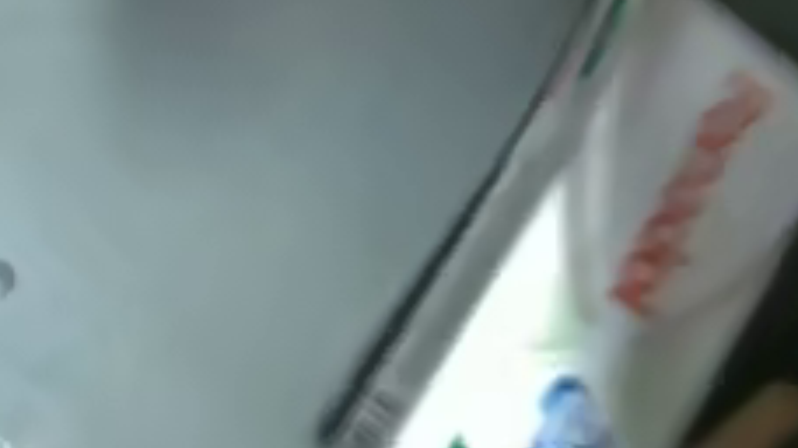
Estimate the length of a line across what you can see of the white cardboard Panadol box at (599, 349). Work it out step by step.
Physical size ≈ 5.5 cm
Endpoints: (438, 261), (699, 405)
Apparent size = √((699 - 438)² + (405 - 261)²) = 298 px
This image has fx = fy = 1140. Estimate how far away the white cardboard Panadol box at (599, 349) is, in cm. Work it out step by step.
Depth = focal length × physical size / apparent size = 1140 × 5.5 / 298 = 21.0 cm
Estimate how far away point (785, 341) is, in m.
0.239
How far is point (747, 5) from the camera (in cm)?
22.4
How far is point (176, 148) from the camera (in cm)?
20.9
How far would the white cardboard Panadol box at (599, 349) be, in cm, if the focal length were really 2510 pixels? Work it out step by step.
Depth = focal length × physical size / apparent size = 2510 × 5.5 / 298 = 46.3 cm
